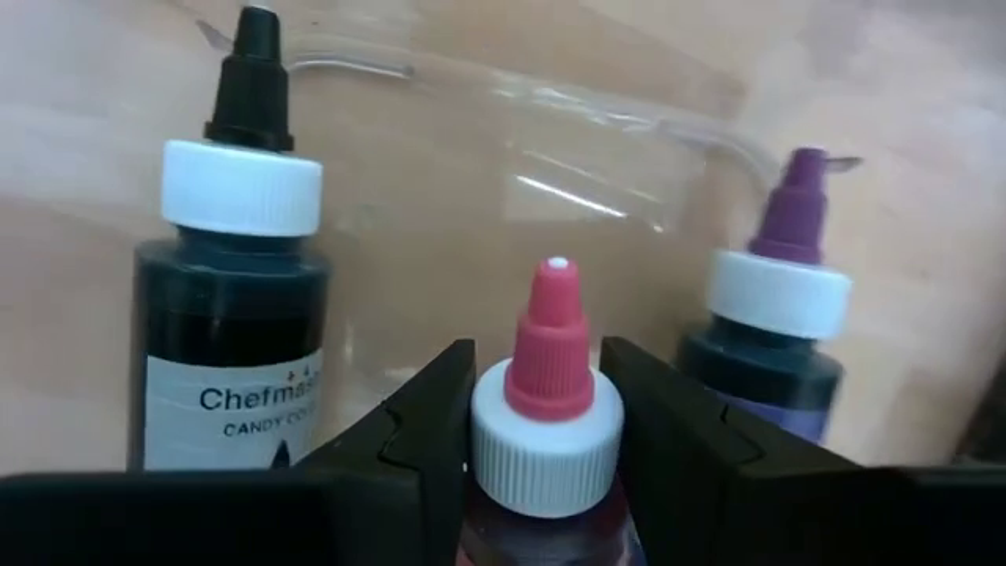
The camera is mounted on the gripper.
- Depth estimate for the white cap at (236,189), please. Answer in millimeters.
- Close to 89 mm.
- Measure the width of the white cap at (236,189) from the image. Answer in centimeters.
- I'd estimate 1.5 cm.
